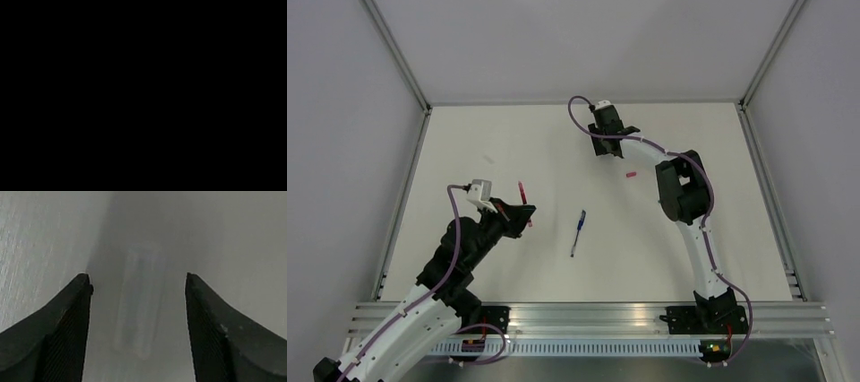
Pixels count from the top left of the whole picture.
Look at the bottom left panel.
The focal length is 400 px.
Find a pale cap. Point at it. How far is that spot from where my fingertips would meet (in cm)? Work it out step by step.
Where the fingertips would meet: pixel (135, 285), depth ~ 14.9 cm
Pale cap: pixel (137, 310), depth ~ 15.7 cm
Ahead = object depth - fingertip depth = 15.7 - 14.9 = 0.8 cm
Right of the fingertips ~ 0.1 cm
Down from the fingertips ~ 1.1 cm
Total distance = sqrt(ahead**2 + right**2 + down**2) = sqrt(0.8**2 + 0.1**2 + 1.1**2) = 1.4 cm
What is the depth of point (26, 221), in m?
0.15
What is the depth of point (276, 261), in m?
0.16
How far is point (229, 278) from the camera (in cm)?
16.1
